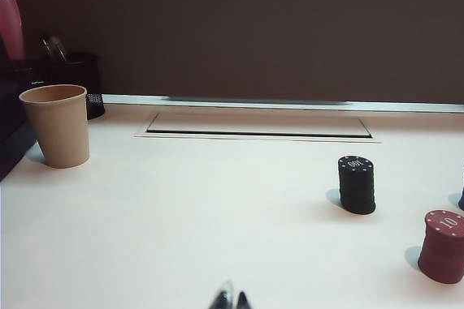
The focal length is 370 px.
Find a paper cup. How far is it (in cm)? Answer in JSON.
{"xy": [58, 124], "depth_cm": 46.0}
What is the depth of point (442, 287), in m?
0.323
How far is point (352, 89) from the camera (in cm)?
70.9
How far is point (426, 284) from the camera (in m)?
0.326
